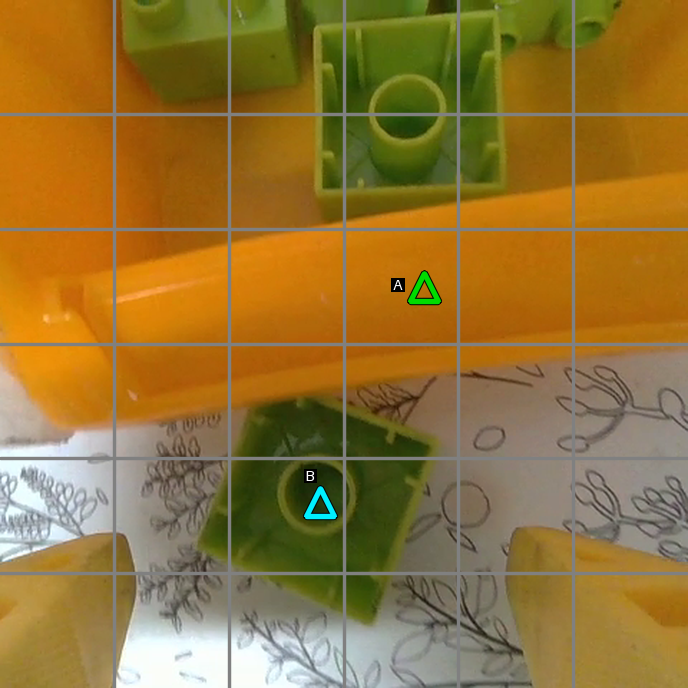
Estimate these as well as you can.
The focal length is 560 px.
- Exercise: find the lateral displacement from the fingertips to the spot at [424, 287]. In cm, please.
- Right 1.3 cm
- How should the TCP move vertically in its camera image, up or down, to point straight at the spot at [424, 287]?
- Up
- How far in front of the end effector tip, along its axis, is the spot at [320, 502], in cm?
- 0.9 cm
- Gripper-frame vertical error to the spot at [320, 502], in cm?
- Up 0.4 cm
